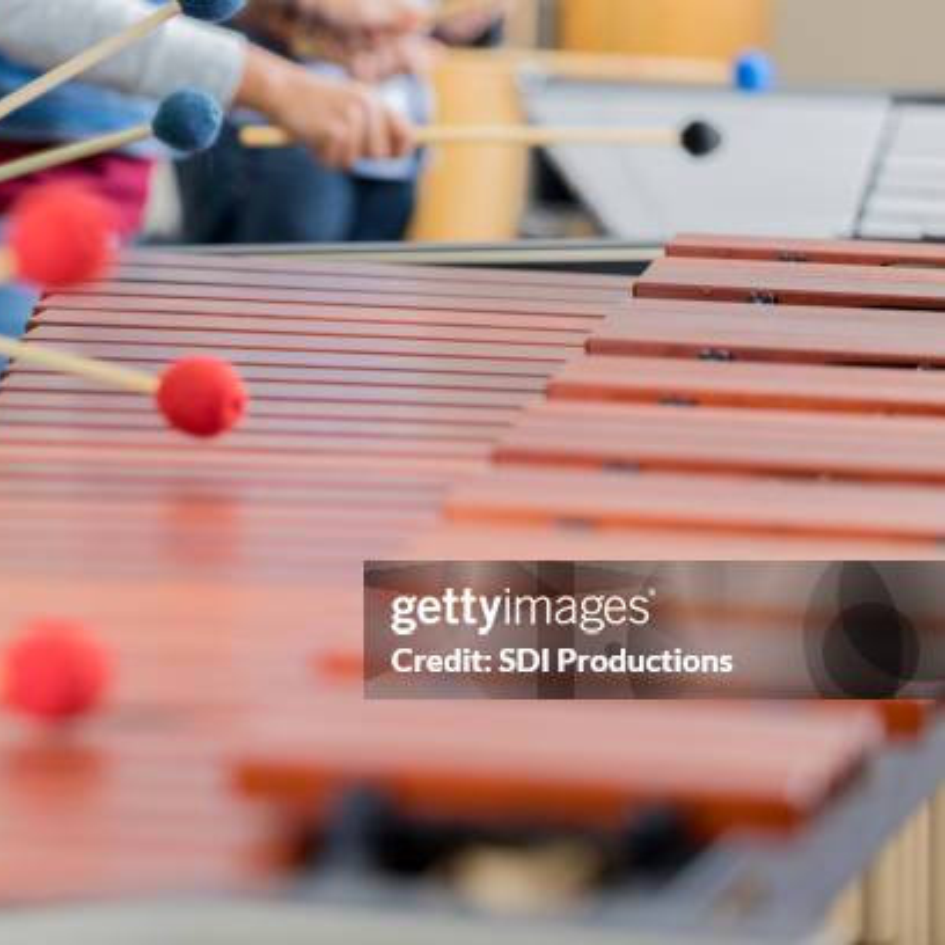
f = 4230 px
How far away from the viewer does the spot at column 128, row 802 sit? Use metres.

around 1.90 m

What's nearer the camera in this picture, the wooden mallet handle @ column 529, row 135 or the spot at column 628, row 661?

the spot at column 628, row 661

What's the camera's distance to the spot at column 355, row 552? Use metres.

around 2.15 m

how far the wooden mallet handle @ column 529, row 135 from the spot at column 105, row 103
Use metres.

around 0.32 m

How far off is the spot at column 105, row 103 from whoever took this picture? Use metres.

around 3.12 m

how far away is the spot at column 128, row 802 from the spot at column 355, row 552
Use metres.

around 0.29 m

